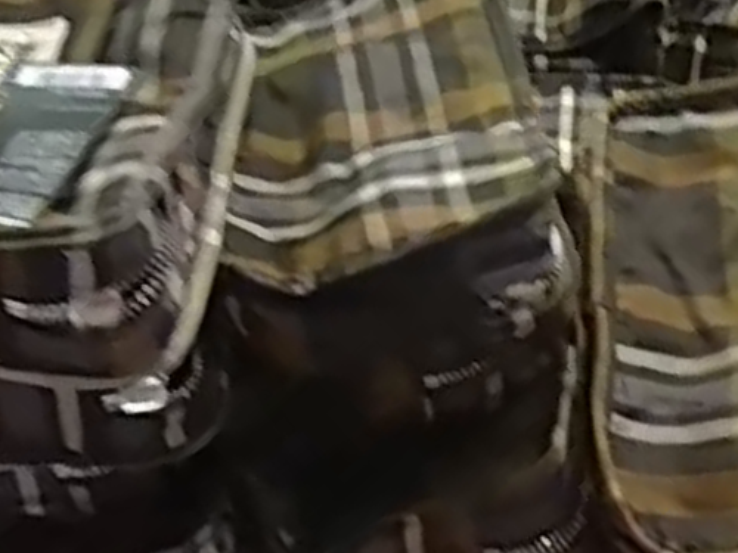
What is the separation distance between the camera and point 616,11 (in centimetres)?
60.0

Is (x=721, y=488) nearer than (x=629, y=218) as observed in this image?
Yes

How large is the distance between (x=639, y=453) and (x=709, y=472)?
0.023 m

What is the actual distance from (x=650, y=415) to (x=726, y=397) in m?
0.026

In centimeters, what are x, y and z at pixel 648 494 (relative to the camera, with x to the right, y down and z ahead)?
(9.1, 7.1, 37.9)

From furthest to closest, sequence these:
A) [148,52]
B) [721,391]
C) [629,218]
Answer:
[629,218], [721,391], [148,52]

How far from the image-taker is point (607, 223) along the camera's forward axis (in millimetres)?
428

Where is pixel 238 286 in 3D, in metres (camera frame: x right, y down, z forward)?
(-0.041, 0.003, 0.356)

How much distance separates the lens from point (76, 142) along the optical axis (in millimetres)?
314

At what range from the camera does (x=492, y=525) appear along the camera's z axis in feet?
1.272

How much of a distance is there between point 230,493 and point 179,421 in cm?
5.3

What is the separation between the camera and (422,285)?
354mm

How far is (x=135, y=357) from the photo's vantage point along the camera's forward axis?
0.314 m

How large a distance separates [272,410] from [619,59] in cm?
31.6

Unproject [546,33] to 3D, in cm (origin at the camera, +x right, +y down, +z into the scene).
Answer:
(9.8, -13.4, 62.4)

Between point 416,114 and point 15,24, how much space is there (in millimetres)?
144

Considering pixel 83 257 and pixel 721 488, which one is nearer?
pixel 83 257

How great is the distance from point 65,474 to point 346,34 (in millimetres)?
205

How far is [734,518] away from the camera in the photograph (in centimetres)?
37.1

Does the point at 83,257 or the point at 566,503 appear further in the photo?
the point at 566,503

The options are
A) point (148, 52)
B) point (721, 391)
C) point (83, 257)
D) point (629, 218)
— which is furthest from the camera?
point (629, 218)

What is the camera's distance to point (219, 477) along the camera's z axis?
1.314 feet

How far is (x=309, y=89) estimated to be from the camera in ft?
1.436
